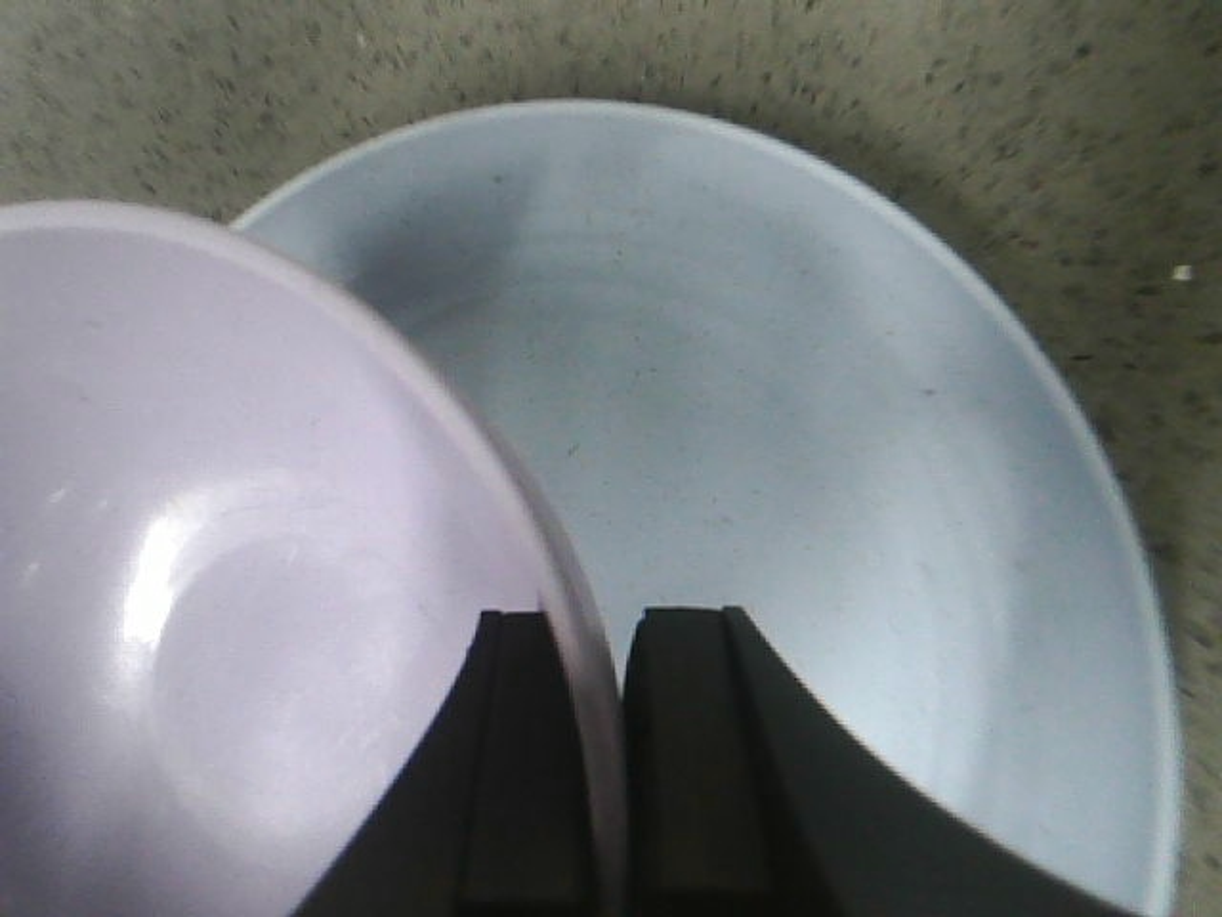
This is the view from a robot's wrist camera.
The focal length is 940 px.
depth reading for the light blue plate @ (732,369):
0.188 m
